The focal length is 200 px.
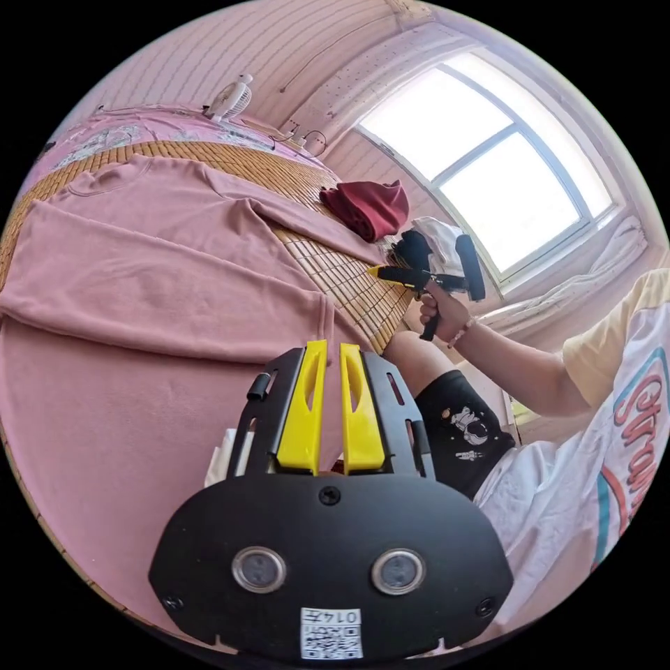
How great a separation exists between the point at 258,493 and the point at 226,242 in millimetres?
292

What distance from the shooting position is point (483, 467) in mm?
195

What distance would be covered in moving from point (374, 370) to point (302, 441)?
0.167 feet

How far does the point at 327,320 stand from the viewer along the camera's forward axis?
9.95 inches

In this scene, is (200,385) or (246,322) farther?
(246,322)

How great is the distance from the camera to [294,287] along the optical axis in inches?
9.91

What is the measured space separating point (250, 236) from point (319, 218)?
0.266 meters

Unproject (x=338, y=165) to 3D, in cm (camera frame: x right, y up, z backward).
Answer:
(0.4, 148.8, -126.4)

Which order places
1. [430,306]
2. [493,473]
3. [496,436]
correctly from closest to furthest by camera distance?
[493,473]
[496,436]
[430,306]

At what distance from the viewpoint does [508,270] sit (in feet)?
3.934

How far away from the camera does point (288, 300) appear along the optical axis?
24.7 cm

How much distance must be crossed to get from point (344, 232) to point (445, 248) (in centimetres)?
33.8

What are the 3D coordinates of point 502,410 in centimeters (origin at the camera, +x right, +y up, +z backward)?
(83.2, -35.3, -74.5)

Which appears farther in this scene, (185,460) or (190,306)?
(190,306)

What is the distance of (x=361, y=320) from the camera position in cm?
36.6

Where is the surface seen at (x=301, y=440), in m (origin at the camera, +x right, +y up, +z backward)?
(-0.013, -0.036, -0.066)

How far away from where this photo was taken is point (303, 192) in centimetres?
50.5

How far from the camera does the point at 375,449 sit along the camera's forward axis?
0.209 feet

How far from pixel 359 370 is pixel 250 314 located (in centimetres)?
16.4

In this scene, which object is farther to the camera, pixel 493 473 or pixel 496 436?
pixel 496 436

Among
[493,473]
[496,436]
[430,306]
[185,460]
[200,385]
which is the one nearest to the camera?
[185,460]

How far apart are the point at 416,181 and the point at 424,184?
2.95 inches

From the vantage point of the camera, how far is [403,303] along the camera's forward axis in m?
0.543
